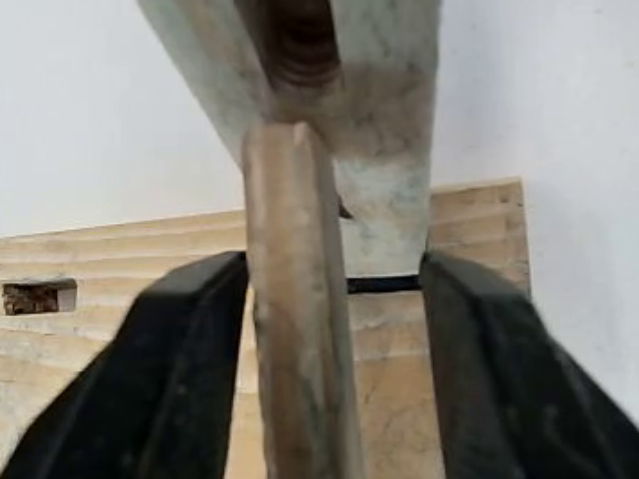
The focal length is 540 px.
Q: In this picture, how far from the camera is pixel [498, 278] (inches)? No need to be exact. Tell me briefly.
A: Approximately 3 in.
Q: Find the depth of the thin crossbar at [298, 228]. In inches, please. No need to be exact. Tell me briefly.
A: Approximately 3 in.
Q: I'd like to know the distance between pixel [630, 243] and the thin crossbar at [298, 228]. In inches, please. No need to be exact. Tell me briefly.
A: About 5 in, straight-line.
